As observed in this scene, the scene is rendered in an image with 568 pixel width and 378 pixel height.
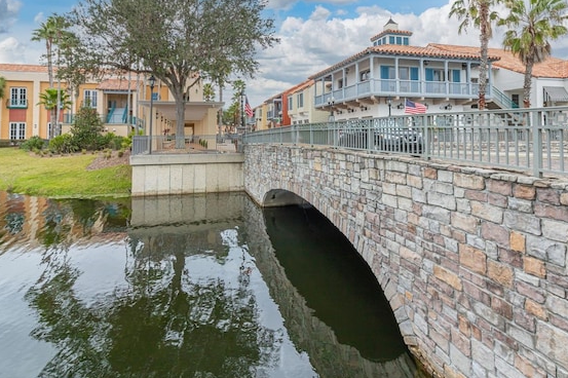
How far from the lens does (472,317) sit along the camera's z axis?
446cm

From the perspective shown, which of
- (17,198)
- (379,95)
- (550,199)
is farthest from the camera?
(379,95)

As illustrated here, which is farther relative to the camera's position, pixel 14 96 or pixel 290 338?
pixel 14 96

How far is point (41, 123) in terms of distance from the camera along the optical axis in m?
41.7

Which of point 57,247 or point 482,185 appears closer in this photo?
point 482,185

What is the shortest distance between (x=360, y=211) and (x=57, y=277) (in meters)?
8.12

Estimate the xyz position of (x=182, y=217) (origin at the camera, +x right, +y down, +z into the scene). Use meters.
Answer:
(-4.74, 1.31, 16.41)

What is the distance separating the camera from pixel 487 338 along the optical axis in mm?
4247

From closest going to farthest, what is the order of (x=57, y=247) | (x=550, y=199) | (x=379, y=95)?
(x=550, y=199) < (x=57, y=247) < (x=379, y=95)

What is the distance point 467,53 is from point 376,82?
8.75 meters

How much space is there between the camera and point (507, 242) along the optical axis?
396 centimetres

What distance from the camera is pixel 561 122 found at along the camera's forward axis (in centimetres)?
365

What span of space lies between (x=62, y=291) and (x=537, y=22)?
2524cm

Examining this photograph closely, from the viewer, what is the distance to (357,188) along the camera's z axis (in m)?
7.35

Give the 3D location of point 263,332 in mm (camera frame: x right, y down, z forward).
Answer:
(-411, 2844, 7084)

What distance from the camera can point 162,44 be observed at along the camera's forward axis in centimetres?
2167

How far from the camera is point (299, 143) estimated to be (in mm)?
12531

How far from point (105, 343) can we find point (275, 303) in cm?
361

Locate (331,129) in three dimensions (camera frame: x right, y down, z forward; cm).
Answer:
(125, -157, 938)

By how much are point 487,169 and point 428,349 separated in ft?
9.36

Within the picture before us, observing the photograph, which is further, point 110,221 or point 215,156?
point 215,156

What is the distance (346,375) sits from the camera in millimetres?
5786

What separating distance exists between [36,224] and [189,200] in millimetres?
7349
